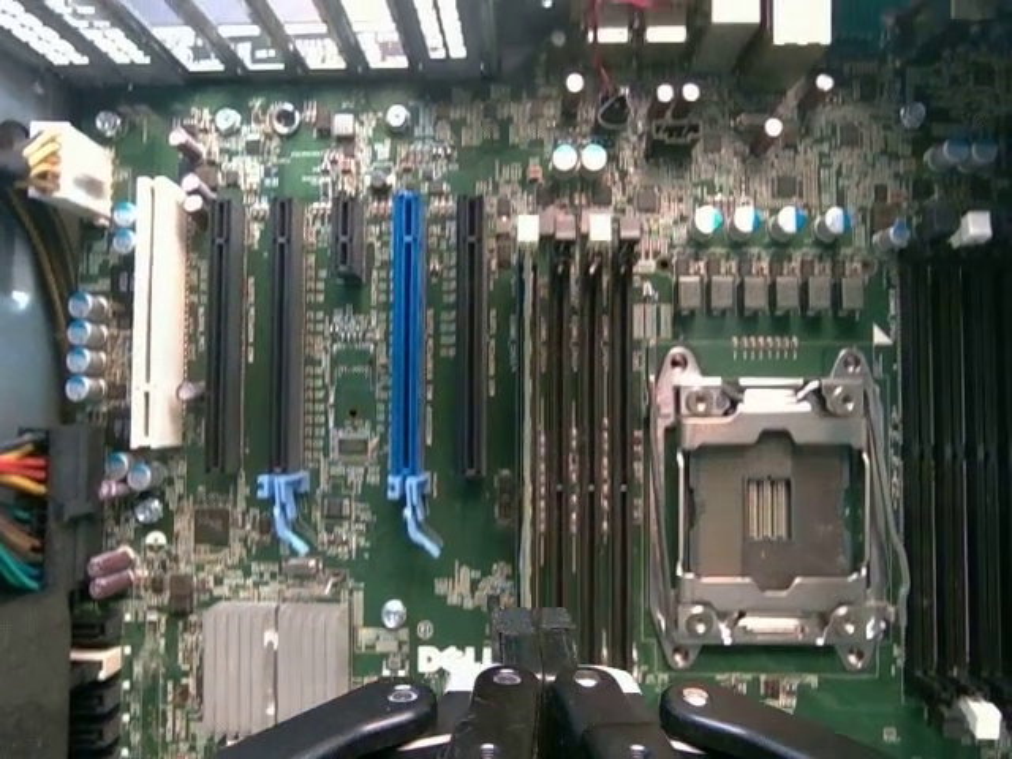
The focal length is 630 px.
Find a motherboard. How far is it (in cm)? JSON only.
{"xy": [546, 339], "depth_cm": 20.5}
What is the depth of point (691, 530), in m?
0.20
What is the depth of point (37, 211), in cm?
19.7
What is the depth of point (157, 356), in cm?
19.7
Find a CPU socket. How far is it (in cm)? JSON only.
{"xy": [767, 544], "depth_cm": 19.9}
